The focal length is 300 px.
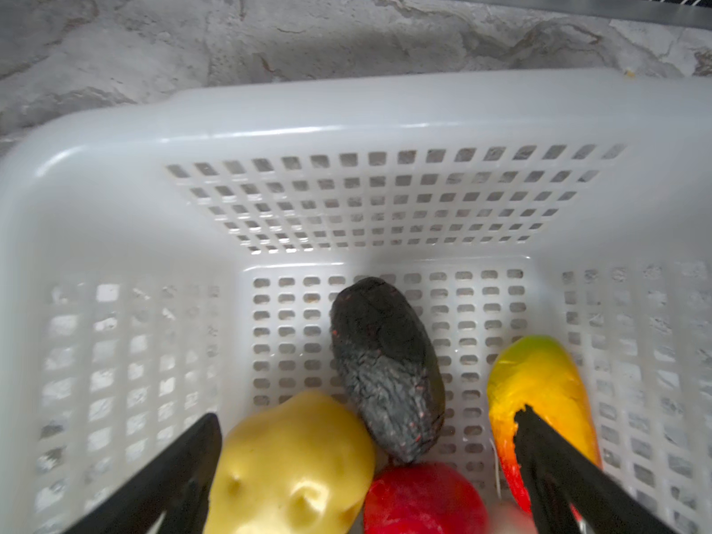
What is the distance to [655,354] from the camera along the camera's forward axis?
0.402 feet

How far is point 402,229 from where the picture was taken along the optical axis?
158mm

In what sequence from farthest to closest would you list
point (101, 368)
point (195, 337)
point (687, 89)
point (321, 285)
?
point (321, 285), point (195, 337), point (101, 368), point (687, 89)

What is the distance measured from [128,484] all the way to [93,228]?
8.6 centimetres

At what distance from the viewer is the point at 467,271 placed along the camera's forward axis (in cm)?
18.3

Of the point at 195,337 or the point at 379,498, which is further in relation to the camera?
the point at 195,337

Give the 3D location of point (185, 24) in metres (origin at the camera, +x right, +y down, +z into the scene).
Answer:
(-0.121, -0.162, 0.214)

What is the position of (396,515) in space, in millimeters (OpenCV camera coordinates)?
(18, 100, 130)

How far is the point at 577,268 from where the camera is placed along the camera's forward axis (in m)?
0.157

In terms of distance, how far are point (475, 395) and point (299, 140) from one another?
168 millimetres

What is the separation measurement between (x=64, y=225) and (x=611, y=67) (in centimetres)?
30.9

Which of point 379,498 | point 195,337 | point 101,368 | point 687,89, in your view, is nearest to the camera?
point 687,89

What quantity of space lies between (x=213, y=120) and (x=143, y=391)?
0.112 m

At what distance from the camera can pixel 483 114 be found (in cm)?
8.9

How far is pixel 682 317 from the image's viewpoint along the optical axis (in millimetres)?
113

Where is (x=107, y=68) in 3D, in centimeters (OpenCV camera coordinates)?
(-17.5, -13.3, 21.6)

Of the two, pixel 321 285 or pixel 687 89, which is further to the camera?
pixel 321 285

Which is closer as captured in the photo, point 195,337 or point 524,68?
point 195,337

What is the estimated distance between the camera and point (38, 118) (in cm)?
21.7

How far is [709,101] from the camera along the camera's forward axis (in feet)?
0.274

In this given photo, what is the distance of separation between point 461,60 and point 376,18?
0.217 ft

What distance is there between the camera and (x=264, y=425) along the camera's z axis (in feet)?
0.458

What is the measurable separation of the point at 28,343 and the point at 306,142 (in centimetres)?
10.7
